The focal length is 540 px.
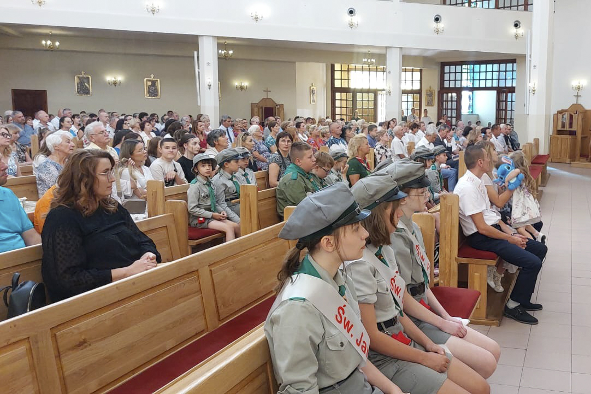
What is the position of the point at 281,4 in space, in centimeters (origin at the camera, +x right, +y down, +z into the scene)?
(-40, -536, 1509)

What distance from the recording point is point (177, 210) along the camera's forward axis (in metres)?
3.70

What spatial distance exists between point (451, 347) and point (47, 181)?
3.52 metres

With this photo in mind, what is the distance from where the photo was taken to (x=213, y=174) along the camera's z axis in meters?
5.48

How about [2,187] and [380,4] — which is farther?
[380,4]

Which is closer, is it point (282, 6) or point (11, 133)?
point (11, 133)

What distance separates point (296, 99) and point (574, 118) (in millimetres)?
9418

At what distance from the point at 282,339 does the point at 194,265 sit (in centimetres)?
94

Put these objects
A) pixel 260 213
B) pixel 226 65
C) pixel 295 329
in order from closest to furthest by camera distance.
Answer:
pixel 295 329 < pixel 260 213 < pixel 226 65

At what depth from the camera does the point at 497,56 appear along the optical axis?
18391 mm

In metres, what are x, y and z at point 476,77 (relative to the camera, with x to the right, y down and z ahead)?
(6.86, -4.52, 20.62)

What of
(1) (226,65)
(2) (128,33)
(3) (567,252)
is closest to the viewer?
(3) (567,252)

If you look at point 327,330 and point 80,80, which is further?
point 80,80

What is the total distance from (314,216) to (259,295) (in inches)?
50.9

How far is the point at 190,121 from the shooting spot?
12828 millimetres

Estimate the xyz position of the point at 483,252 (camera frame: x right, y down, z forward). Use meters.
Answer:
(1.46, 0.43, 4.22)

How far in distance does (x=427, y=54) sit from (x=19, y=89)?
1313cm

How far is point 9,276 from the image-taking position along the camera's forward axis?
8.34ft

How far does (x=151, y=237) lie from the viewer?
11.6ft

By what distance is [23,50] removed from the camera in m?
16.1

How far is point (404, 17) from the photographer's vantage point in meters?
16.5

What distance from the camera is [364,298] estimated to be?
2.12 metres

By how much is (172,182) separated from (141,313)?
3798 millimetres
